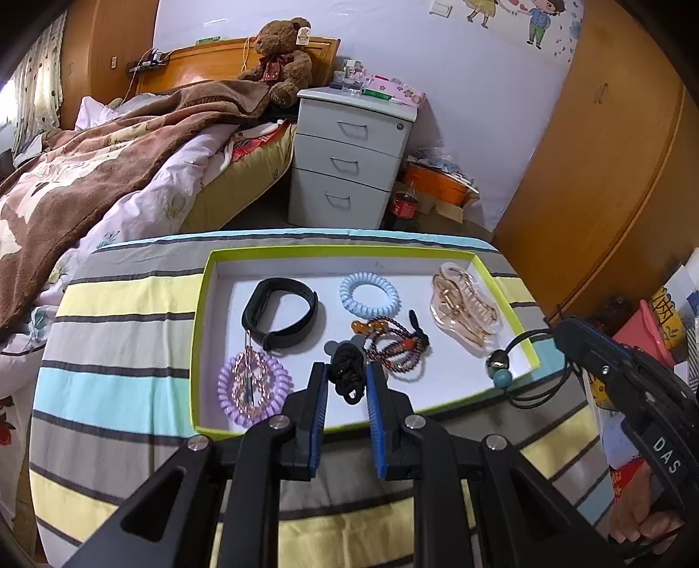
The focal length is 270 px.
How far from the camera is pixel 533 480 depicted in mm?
45

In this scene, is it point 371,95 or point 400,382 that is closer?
point 400,382

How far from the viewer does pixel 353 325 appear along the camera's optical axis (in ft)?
0.71

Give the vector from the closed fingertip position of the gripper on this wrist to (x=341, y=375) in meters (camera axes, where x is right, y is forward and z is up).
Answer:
(-0.002, -0.008, -0.001)

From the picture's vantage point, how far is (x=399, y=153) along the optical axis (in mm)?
799

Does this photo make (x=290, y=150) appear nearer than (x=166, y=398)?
No

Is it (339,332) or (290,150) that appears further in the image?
(290,150)

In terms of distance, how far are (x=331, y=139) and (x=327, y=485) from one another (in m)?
0.95

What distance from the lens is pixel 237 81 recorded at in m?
0.71

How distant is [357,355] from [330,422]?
7.1 centimetres

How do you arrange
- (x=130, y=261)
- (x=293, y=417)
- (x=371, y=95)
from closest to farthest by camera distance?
(x=293, y=417) < (x=130, y=261) < (x=371, y=95)

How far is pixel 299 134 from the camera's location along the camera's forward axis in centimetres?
81.9

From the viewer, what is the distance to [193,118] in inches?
22.24

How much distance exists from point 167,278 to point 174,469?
8.60 inches

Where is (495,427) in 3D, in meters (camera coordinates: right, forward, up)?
(0.129, 0.187, -0.110)

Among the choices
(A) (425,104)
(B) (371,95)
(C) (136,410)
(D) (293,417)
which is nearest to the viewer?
(D) (293,417)

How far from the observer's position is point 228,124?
655 mm

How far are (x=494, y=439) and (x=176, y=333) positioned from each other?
0.724 feet

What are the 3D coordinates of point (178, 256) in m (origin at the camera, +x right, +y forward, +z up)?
(-0.175, 0.238, 0.046)

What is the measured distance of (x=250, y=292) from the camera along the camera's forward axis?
0.23 metres

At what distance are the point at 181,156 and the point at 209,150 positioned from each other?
11.2 cm

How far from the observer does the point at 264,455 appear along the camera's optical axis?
2.48 inches

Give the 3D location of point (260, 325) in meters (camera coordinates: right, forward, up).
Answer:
(-0.068, 0.207, -0.020)

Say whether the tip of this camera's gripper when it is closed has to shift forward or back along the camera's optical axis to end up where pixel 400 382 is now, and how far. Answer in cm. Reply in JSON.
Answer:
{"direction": "forward", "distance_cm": 7.0}

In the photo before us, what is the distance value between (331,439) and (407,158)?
1.23 meters

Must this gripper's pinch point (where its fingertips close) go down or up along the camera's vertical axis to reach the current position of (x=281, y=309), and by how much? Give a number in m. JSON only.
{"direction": "up", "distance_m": 0.027}

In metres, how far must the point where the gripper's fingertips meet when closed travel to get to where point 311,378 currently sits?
0.03
